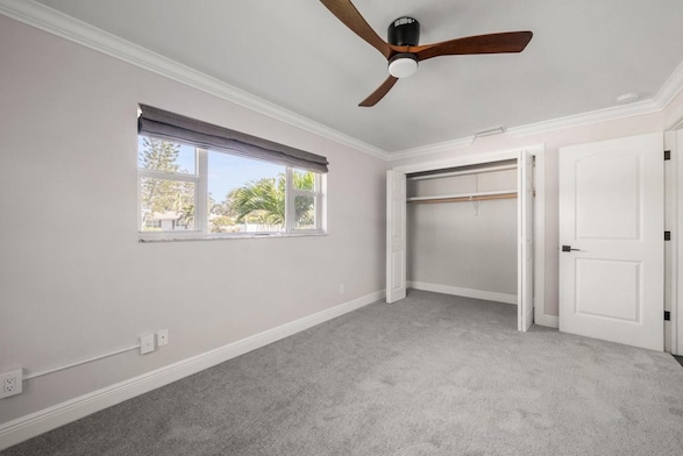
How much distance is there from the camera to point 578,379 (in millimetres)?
2068

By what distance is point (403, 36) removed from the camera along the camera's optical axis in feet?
5.32

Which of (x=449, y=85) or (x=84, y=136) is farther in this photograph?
(x=449, y=85)

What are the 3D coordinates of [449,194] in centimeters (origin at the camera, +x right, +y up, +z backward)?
(185, 57, -464)

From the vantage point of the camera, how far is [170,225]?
7.52 ft

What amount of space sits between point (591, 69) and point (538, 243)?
189 centimetres

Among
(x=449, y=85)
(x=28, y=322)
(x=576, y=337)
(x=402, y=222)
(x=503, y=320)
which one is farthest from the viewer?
(x=402, y=222)

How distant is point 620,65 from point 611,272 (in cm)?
193

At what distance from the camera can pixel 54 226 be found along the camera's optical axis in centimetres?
173

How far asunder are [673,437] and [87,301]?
3512 millimetres

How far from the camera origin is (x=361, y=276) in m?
4.11

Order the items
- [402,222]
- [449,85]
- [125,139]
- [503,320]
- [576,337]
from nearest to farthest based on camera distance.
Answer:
1. [125,139]
2. [449,85]
3. [576,337]
4. [503,320]
5. [402,222]

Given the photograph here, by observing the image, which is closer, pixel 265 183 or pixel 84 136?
pixel 84 136

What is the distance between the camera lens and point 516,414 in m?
1.72

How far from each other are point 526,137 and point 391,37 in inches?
102

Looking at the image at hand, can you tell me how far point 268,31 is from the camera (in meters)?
1.77

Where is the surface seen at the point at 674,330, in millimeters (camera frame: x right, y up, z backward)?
(3047, -938, -2446)

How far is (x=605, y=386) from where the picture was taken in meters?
1.97

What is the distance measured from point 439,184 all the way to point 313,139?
8.25 feet

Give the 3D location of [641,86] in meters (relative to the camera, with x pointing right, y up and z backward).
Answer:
(2.66, 1.25, -2.32)

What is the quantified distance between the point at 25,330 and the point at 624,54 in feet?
13.8

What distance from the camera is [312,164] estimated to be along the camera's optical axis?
329 cm

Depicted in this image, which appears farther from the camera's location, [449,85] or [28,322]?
[449,85]
